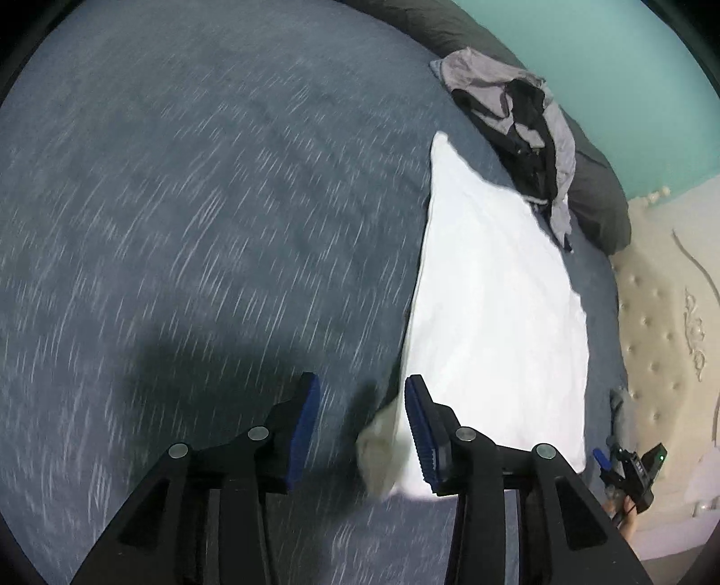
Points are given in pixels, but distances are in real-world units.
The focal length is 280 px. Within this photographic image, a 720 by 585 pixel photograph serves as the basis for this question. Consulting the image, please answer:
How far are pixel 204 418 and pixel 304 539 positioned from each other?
0.091 meters

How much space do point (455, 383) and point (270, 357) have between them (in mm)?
132

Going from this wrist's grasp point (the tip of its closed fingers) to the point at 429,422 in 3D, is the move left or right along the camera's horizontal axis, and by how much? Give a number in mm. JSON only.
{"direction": "right", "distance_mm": 24}

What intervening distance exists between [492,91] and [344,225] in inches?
23.79

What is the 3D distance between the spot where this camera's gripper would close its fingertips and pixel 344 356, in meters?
0.029

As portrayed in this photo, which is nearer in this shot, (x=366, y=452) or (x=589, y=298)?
(x=366, y=452)

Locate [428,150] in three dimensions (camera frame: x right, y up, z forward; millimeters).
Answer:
(79, 178, 276)

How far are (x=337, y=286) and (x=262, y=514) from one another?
130 millimetres

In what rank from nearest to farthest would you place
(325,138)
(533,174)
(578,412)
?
(325,138) < (578,412) < (533,174)

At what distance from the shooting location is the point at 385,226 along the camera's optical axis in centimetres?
19.8

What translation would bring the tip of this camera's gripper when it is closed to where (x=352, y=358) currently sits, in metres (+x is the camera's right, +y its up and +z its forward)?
(-0.004, 0.004, 0.029)

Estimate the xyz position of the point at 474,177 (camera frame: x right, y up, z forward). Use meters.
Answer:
(0.146, 0.165, 0.307)

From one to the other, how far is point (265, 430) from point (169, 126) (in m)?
0.179

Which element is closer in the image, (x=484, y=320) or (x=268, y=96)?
(x=268, y=96)

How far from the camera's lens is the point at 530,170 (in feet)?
1.498

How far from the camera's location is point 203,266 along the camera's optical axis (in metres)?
0.120

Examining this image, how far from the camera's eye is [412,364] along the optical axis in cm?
17.7

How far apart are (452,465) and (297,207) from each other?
0.153m

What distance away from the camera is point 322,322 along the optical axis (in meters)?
0.153

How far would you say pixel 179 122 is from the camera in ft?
0.393

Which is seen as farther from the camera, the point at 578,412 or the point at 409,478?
the point at 578,412

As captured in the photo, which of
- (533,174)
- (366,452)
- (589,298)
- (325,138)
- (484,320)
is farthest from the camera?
(589,298)

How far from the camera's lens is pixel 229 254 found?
12.9 cm

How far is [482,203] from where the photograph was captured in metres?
0.291

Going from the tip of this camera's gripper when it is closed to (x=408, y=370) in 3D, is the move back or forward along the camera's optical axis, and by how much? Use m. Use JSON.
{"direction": "forward", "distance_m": 0.043}

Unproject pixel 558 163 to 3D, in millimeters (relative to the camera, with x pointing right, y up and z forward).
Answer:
(454, 327, 451)

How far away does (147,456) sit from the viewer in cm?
8.4
